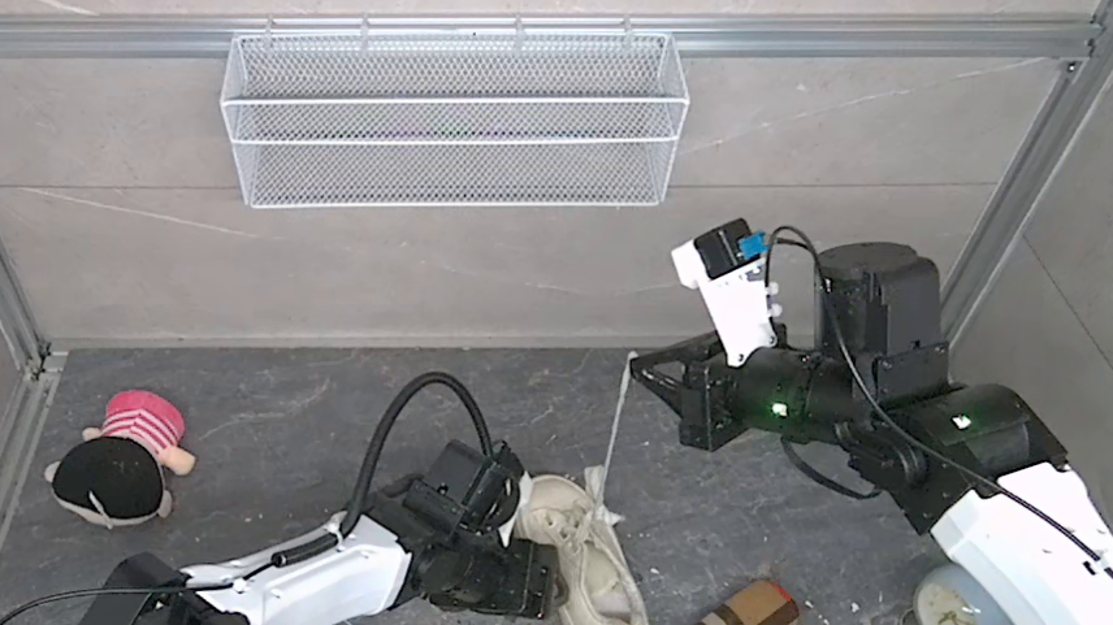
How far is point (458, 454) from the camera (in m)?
0.755
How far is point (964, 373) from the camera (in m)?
1.257
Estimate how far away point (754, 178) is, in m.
1.085
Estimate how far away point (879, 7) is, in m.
0.929
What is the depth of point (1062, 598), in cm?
46.6
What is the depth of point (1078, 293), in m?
1.015
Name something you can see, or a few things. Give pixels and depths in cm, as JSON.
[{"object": "white wire mesh basket", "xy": [297, 137], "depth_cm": 95.6}, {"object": "pink plush doll", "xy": [117, 471], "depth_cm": 99.3}]
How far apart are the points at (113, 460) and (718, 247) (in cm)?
66.5
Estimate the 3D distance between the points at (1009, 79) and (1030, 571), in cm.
73.2
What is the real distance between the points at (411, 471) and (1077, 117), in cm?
80.3
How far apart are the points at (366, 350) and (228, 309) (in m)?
0.184
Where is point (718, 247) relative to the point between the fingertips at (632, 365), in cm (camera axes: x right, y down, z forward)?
3.4, -7.1, -11.2
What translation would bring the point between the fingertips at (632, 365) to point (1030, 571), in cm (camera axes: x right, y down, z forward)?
14.9, 12.0, -25.7
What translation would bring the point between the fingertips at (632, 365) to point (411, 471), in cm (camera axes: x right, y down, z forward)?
-18.3, 9.9, 37.7
